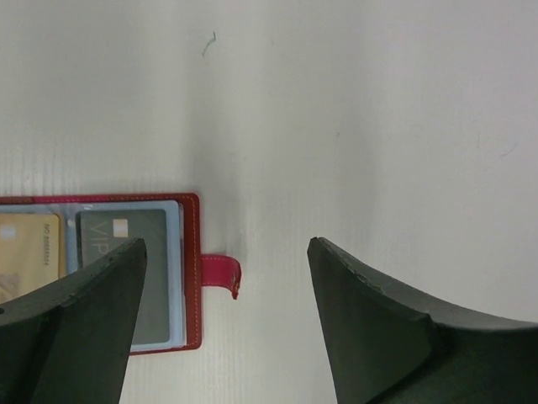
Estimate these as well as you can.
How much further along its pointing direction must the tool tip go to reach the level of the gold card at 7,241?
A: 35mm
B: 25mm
A
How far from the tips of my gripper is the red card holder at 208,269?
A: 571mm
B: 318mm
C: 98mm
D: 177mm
C
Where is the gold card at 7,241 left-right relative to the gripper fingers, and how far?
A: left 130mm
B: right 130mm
A
